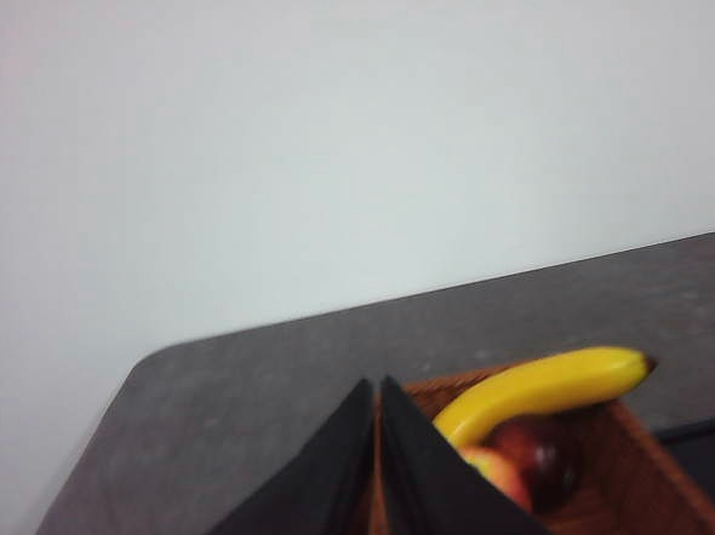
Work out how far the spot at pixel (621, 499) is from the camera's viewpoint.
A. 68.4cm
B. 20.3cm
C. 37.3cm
C
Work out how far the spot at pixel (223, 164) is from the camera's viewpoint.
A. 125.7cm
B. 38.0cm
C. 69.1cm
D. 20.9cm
C
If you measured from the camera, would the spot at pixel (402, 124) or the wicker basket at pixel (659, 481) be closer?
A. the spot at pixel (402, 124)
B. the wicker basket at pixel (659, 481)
B
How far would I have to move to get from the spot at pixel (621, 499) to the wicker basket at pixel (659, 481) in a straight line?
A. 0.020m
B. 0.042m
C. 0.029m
B
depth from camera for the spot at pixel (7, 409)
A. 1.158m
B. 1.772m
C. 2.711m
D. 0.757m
D
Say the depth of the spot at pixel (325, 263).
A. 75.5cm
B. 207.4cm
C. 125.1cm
A
